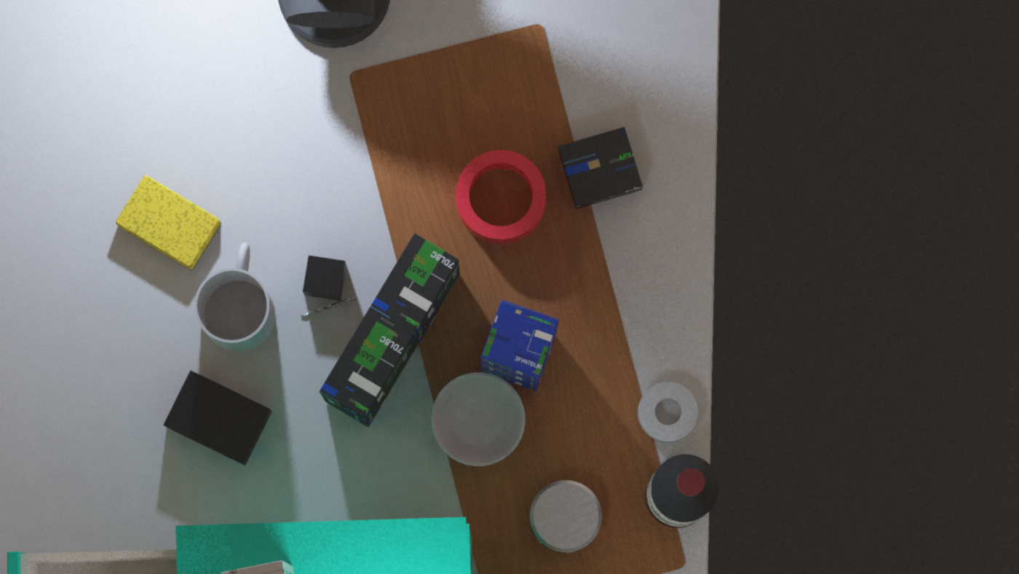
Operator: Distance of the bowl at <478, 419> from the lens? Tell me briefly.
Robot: The bowl at <478, 419> has a depth from the camera of 411cm.
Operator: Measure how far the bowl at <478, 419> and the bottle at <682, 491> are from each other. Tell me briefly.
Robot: Taking depth into account, the bowl at <478, 419> and the bottle at <682, 491> are 39cm apart.
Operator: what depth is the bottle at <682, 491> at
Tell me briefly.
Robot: The distance from the camera to the bottle at <682, 491> is 381cm.
